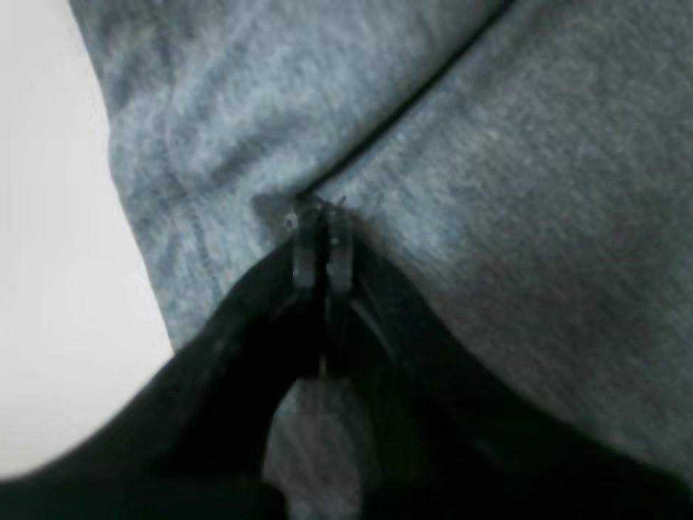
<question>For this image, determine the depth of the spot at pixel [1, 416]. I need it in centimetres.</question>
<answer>13.6 centimetres</answer>
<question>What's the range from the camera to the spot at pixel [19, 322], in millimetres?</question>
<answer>128 millimetres</answer>
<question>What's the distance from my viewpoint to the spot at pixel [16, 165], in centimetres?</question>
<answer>11.8 centimetres</answer>
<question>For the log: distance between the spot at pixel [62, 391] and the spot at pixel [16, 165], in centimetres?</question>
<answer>7.7 centimetres</answer>
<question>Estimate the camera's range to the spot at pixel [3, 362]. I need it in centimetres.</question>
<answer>13.2 centimetres</answer>
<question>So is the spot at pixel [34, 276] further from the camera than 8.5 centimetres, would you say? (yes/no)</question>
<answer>Yes</answer>
